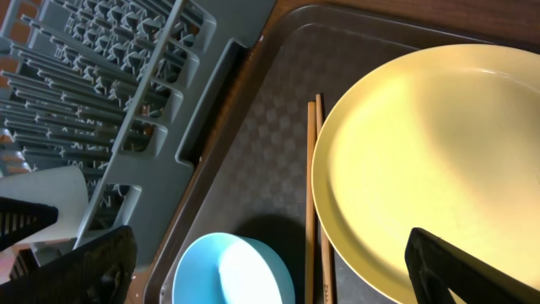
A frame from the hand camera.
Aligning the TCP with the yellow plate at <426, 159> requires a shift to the right.
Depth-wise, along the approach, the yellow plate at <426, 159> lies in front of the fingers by 116 millimetres.
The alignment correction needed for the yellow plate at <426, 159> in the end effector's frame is 121 millimetres to the right and 21 millimetres down.
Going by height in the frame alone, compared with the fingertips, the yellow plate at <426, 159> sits higher.
